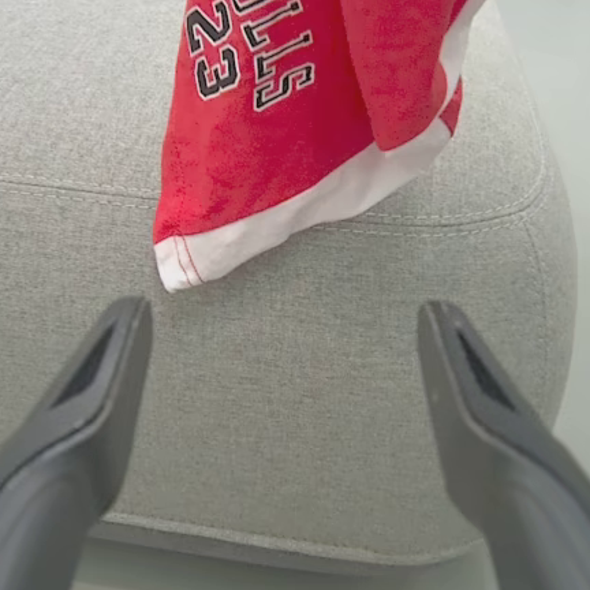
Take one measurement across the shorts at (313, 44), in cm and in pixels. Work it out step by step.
Physical span ≈ 10.5 cm
Edges: (181, 25), (462, 67)
Apparent span = √((462 - 181)² + (67 - 25)²) = 284 px
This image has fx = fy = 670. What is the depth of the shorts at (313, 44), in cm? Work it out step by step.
Distance = focal length · physical span / apparent span = 670 · 10.5 / 284 = 24.8 cm
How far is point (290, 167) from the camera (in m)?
0.271
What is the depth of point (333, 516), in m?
0.378
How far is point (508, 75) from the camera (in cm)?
42.5
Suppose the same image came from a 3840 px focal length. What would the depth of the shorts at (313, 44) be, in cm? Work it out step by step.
Distance = focal length · physical span / apparent span = 3840 · 10.5 / 284 = 142.0 cm
